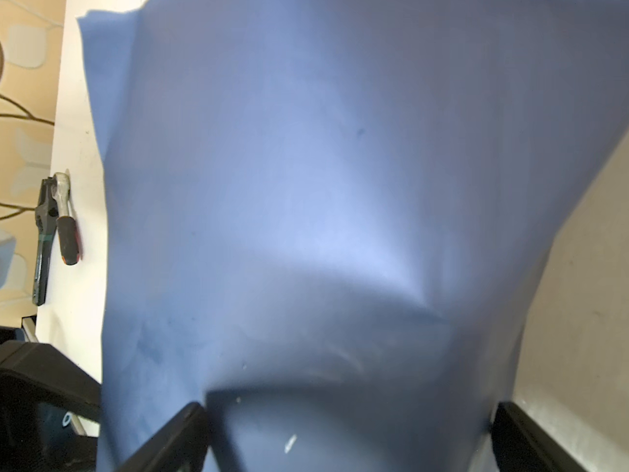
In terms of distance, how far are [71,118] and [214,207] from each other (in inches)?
21.30

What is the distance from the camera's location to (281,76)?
0.072 meters

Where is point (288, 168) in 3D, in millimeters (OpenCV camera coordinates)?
(-5, -13, 71)

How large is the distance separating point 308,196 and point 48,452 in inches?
7.93

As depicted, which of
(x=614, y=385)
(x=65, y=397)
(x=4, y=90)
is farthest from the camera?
(x=4, y=90)

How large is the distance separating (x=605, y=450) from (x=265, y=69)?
139 mm

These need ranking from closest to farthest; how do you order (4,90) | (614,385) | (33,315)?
(614,385) < (4,90) < (33,315)

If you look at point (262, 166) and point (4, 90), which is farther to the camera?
point (4, 90)

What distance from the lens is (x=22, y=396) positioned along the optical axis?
0.565 feet

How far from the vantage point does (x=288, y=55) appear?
7.1 cm

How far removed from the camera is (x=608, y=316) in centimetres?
9.1

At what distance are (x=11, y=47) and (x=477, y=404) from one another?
0.776 metres

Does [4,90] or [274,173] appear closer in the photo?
[274,173]

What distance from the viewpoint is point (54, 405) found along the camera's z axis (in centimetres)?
17.0

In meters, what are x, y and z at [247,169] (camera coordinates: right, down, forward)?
(-0.015, -0.014, 0.076)

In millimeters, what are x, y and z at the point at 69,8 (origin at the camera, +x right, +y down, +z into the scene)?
(-362, -317, 530)

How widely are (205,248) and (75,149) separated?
505 mm

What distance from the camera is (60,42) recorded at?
602 millimetres

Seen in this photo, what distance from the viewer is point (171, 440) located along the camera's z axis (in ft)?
0.286

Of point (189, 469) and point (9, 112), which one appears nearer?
point (189, 469)

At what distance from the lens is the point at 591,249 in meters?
0.094

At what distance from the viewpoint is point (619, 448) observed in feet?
0.293

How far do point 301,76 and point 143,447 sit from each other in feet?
0.293
